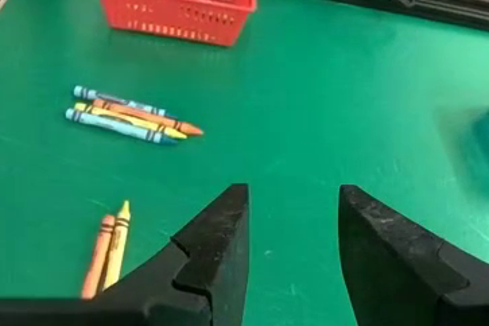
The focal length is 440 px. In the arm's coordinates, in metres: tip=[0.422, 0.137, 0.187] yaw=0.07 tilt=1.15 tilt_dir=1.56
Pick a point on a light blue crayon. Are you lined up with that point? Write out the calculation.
Light blue crayon: at (82, 92)
Spot straight below the gripper: below the image
Error right in the image ≈ -0.132 m
Error up in the image ≈ 0.218 m
Image right, in the arm's axes = (cos(yaw), sin(yaw)) = (cos(0.07), sin(0.07)) = (0.998, 0.070)
Image up, in the arm's axes = (-sin(yaw), cos(yaw)) = (-0.070, 0.998)
Move = error right × image right + error up × image up = -0.132 × (0.998, 0.070) + 0.218 × (-0.070, 0.998) = (-0.147, 0.208) m
New position = tip + move = (0.422, 0.137) + (-0.147, 0.208) = (0.275, 0.345) m
Length of the move = √((-0.147)² + 0.208²) = 0.255 m
Lined up (within 0.02 m)? 0.255 ≥ 0.02, so no
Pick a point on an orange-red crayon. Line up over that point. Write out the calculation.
Orange-red crayon: at (109, 105)
Spot straight below the gripper: below the image
Error right in the image ≈ -0.108 m
Error up in the image ≈ 0.207 m
Image right, in the arm's axes = (cos(yaw), sin(yaw)) = (cos(0.07), sin(0.07)) = (0.998, 0.070)
Image up, in the arm's axes = (-sin(yaw), cos(yaw)) = (-0.070, 0.998)
Move = error right × image right + error up × image up = -0.108 × (0.998, 0.070) + 0.207 × (-0.070, 0.998) = (-0.122, 0.199) m
New position = tip + move = (0.422, 0.137) + (-0.122, 0.199) = (0.300, 0.336) m
Length of the move = √((-0.122)² + 0.199²) = 0.233 m
Lined up already (within 0.02 m)? 0.233 ≥ 0.02, so no
